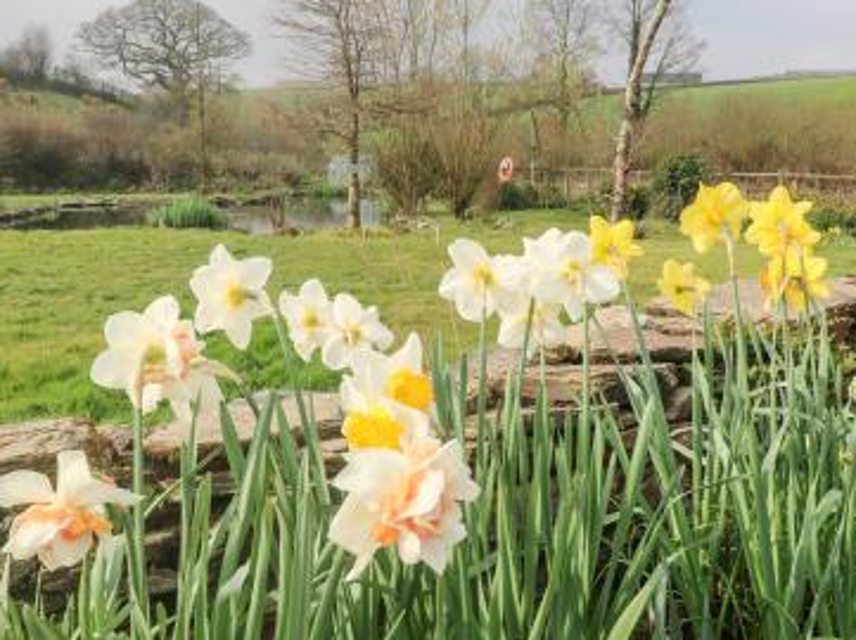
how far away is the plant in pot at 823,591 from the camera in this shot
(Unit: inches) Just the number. 44.3
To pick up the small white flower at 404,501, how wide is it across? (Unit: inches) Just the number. 3.8
